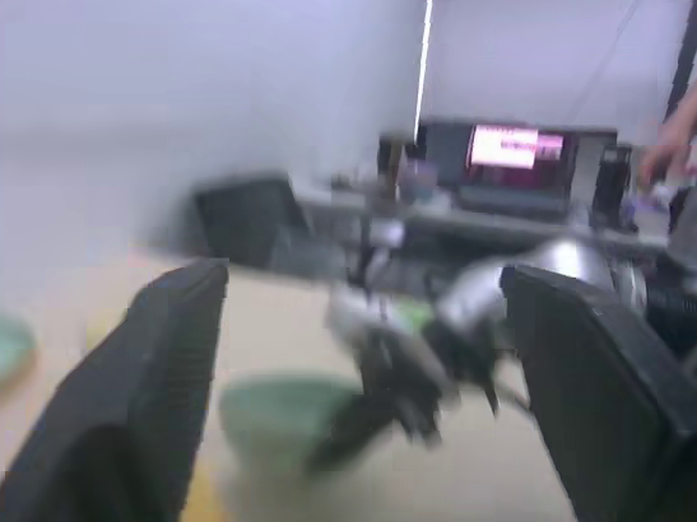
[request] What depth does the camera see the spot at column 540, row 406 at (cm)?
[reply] Approximately 9.0 cm.
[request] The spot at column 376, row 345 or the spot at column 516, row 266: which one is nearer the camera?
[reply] The spot at column 516, row 266, it seems.
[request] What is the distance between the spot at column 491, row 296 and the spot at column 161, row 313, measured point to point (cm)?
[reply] Best guess: 27.9 cm.
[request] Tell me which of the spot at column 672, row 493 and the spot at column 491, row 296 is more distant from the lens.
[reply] The spot at column 491, row 296 is further.
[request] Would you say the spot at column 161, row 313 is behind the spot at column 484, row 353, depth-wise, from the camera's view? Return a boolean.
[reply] False
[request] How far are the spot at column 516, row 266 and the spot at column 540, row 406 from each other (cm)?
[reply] 2.8 cm
